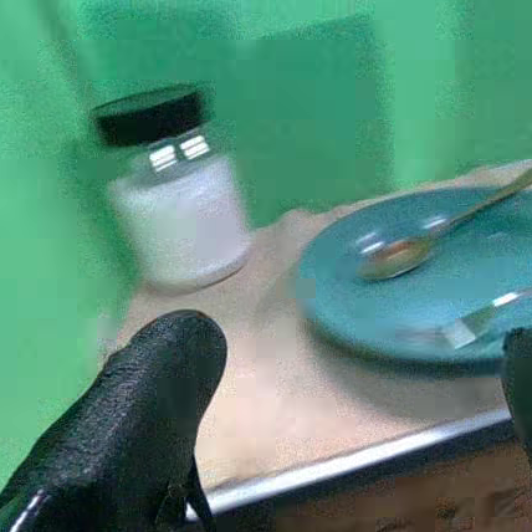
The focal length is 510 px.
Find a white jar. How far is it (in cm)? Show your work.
Location: (175, 199)
Edge pixels: (115, 207), (232, 171)
Apparent span = √((232 - 115)² + (207 - 171)²) = 122 px
True span ≈ 10.1 cm
Depth = focal length × true span / apparent span = 510 × 10.1 / 122 = 42.2 cm
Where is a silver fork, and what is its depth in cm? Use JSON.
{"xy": [469, 328], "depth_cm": 30.5}
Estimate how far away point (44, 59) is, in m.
0.39
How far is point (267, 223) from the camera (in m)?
0.51
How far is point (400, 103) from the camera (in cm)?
49.7
